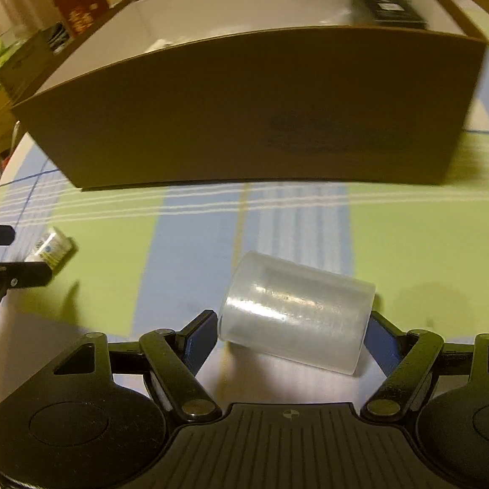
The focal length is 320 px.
Is the breadth of the cup at (280, 307) smaller than 0.019 m? Return a boolean.
false
What is the true length of the cup at (280, 307), not its size in pixels (metres)? Roughly is fine. Tell me briefly.
0.06 m.
The cup at (280, 307) — depth (metres)? Roughly is fine. Tell me briefly.
I'd say 0.13 m.
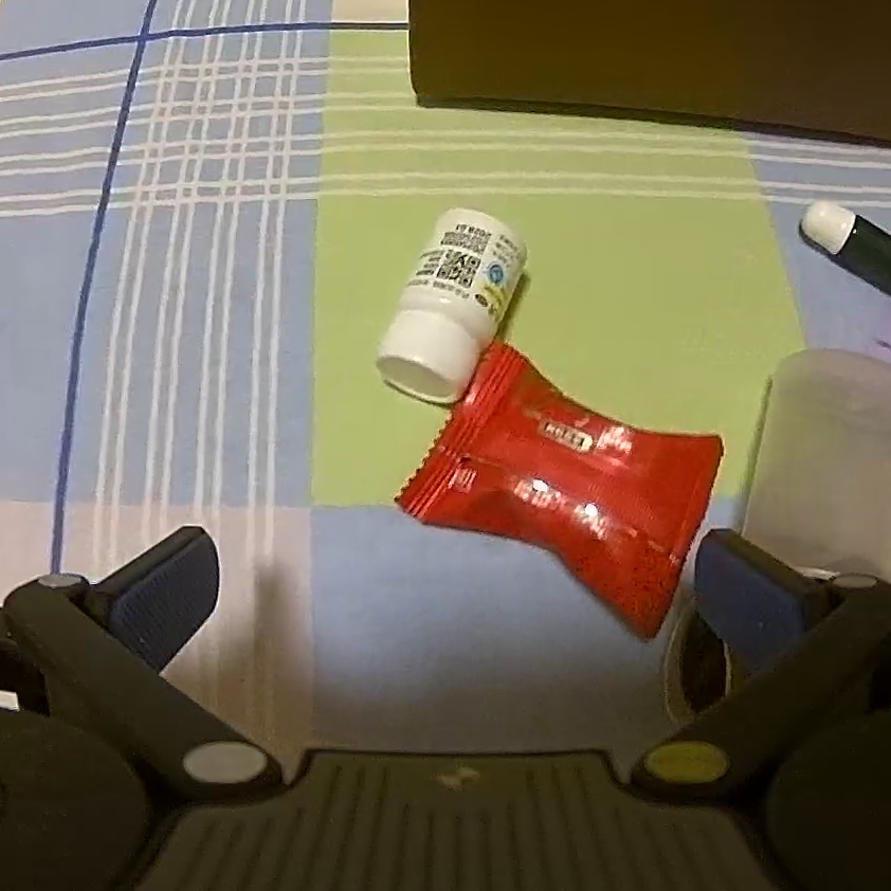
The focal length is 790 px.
Is the breadth of the small white bottle at (452, 306) smaller than 0.05 m? Return a boolean.
true
What is the true length of the small white bottle at (452, 306), not its size in pixels (metres)? Roughly is fine. Tell me briefly.
0.05 m.
The small white bottle at (452, 306) — depth (metres)? Roughly is fine. Tell me briefly.
I'd say 0.20 m.
